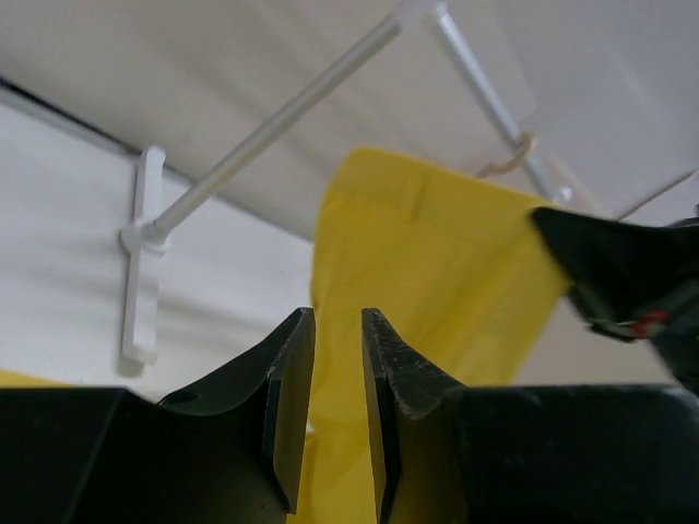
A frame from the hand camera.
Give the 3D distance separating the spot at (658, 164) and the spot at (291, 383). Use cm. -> 153.7 cm or so.
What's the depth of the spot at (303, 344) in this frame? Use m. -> I'd say 0.123 m.
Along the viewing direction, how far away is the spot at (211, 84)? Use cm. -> Roughly 63.2 cm.
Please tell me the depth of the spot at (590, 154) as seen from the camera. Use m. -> It's 1.131 m away.
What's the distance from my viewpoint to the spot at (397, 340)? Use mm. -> Depth: 108 mm.
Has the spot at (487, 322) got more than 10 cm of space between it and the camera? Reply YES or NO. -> YES
